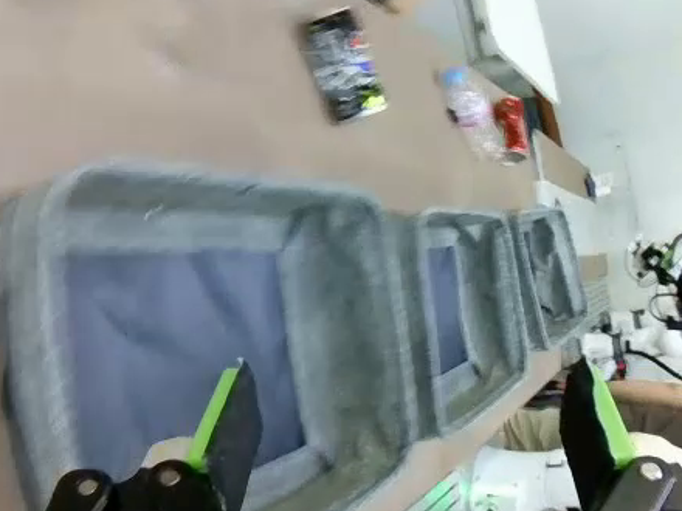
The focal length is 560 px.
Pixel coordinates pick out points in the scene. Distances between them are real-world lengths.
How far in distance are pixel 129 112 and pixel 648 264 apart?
69.83 inches

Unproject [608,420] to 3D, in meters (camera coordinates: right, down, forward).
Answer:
(0.057, 0.036, 0.109)

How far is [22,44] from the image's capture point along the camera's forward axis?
0.961ft

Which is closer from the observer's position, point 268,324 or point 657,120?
point 268,324

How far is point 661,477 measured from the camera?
8.8cm

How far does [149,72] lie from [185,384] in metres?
0.221

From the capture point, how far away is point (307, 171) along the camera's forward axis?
0.519 metres

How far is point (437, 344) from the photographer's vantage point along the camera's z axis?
0.671m

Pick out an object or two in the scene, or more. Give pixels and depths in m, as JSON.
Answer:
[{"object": "dark can", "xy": [346, 65], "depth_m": 0.536}]

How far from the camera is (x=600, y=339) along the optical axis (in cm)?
191.6

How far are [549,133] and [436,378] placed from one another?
3152 millimetres

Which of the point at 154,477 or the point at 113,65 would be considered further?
the point at 113,65

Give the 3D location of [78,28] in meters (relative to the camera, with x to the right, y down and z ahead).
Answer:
(-0.178, -0.148, 0.328)

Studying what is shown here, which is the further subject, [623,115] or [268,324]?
[623,115]

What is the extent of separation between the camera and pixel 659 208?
308.3 cm

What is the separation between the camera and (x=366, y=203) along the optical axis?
0.435 meters

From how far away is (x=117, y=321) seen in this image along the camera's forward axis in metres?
0.327

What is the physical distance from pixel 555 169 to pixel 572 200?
241 mm
